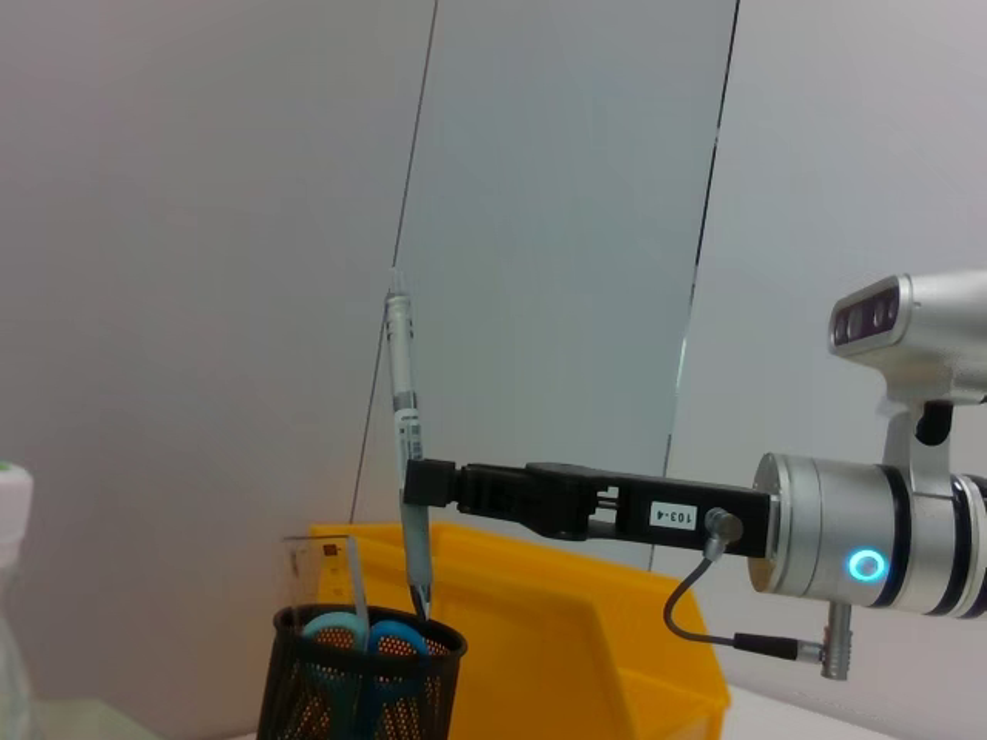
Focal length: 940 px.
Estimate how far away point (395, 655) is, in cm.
36.3
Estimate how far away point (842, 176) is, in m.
0.85
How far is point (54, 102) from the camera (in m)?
0.42
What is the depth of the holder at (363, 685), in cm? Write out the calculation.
Actual span ≈ 7.5 cm
Opposite edges: (275, 633), (460, 661)
Apparent span = sqrt((460 - 275)^2 + (661 - 633)^2) = 187 px
Depth = focal length * actual span / apparent span = 940 * 7.5 / 187 = 37.7 cm
